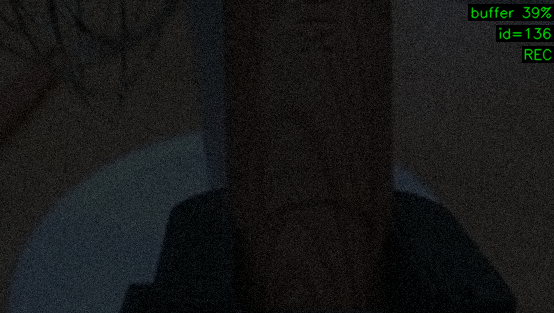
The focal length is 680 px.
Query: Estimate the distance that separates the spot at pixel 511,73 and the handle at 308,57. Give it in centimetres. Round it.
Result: 39 centimetres
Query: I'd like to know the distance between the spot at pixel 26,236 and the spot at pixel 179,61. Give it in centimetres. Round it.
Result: 18 centimetres
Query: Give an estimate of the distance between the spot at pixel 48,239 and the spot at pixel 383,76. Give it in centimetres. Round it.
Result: 26 centimetres
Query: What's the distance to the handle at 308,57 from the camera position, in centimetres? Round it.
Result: 10 centimetres
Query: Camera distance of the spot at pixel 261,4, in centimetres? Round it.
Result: 10 centimetres
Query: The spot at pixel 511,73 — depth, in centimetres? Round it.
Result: 45 centimetres
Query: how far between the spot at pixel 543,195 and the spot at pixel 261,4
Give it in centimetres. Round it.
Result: 30 centimetres
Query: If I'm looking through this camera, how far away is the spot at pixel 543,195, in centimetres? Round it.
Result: 36 centimetres
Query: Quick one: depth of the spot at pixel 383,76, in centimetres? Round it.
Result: 10 centimetres
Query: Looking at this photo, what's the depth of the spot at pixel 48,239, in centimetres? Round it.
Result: 33 centimetres
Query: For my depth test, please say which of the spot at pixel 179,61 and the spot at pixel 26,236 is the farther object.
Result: the spot at pixel 179,61
